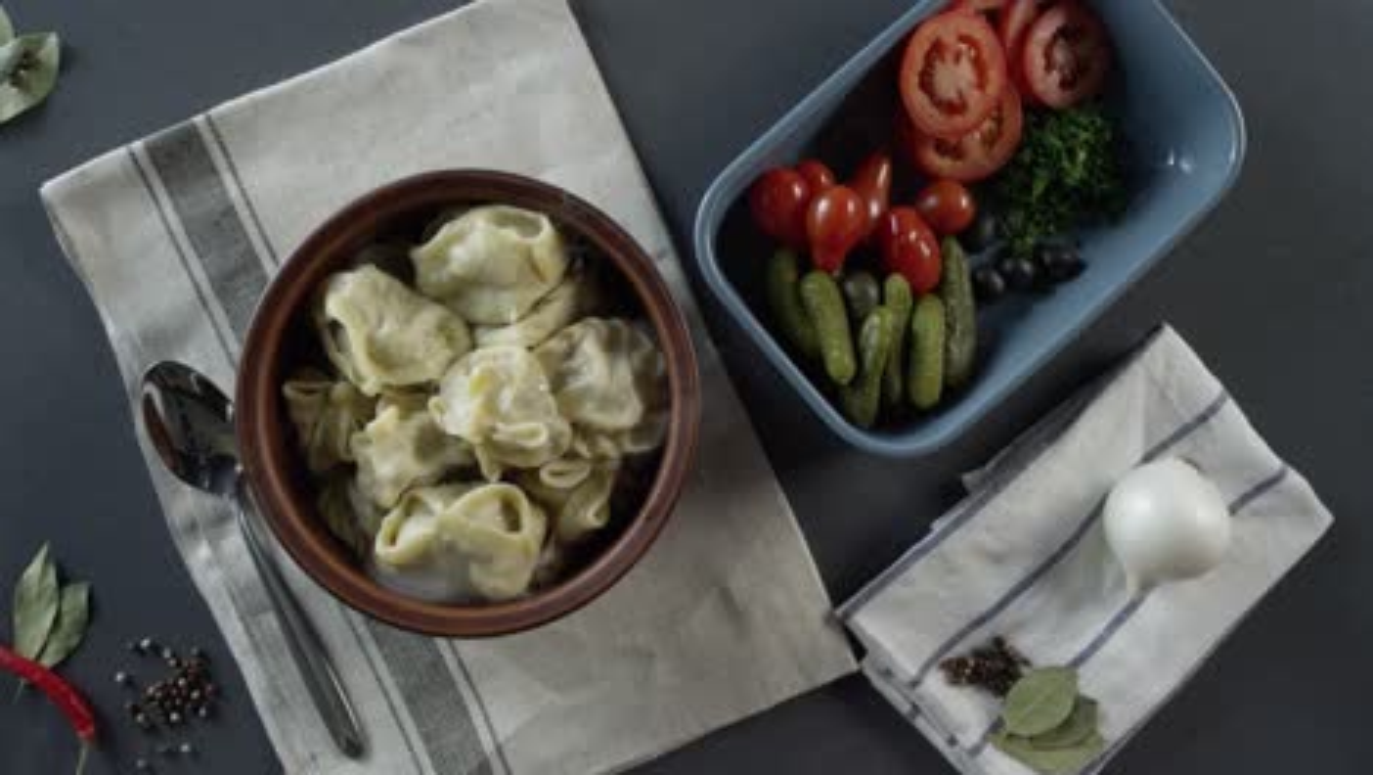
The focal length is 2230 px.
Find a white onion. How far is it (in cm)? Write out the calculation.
Pixel: (1166, 524)
Edge pixels: (1154, 585), (1177, 459)
Span in pixels = sqrt((1177 - 1154)^2 + (585 - 459)^2) = 128 px
Real span ≈ 5.5 cm
Depth = focal length * real span / span in pixels = 2230 * 5.5 / 128 = 95.8 cm
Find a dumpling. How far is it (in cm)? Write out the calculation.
Pixel: (462, 544)
Edge pixels: (374, 556), (547, 532)
Span in pixels = sqrt((547 - 374)^2 + (556 - 532)^2) = 175 px
Real span ≈ 6.9 cm
Depth = focal length * real span / span in pixels = 2230 * 6.9 / 175 = 87.9 cm
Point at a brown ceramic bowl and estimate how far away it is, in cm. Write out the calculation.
Pixel: (300, 347)
Edge pixels: (242, 447), (687, 341)
Span in pixels = sqrt((687 - 242)^2 + (447 - 341)^2) = 457 px
Real span ≈ 17.9 cm
Depth = focal length * real span / span in pixels = 2230 * 17.9 / 457 = 87.3 cm
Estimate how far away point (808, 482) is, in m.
0.986
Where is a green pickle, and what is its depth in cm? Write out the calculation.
Pixel: (957, 315)
Edge pixels: (954, 239), (960, 386)
Span in pixels = sqrt((960 - 954)^2 + (386 - 239)^2) = 147 px
Real span ≈ 6.4 cm
Depth = focal length * real span / span in pixels = 2230 * 6.4 / 147 = 97.1 cm
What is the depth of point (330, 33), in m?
0.984
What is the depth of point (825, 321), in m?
0.946
